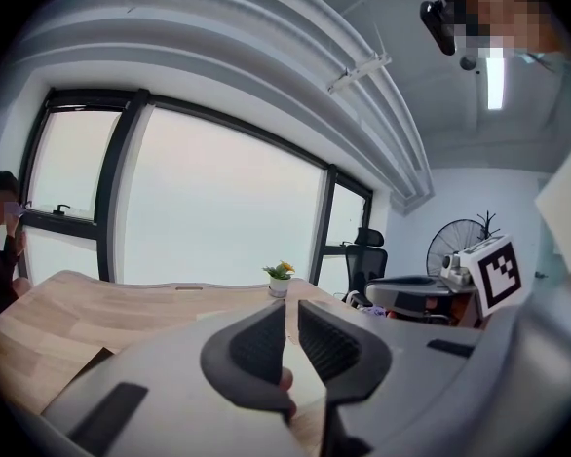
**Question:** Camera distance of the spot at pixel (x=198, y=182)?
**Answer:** approx. 89.8 centimetres

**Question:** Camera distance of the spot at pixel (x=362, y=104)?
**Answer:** approx. 75.9 centimetres

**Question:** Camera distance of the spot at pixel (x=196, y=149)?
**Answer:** approx. 85.6 centimetres

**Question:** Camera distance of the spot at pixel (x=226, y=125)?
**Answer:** approx. 91.2 centimetres

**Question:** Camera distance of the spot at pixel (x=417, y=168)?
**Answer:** approx. 136.2 centimetres

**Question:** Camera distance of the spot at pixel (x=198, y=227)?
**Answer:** approx. 93.5 centimetres

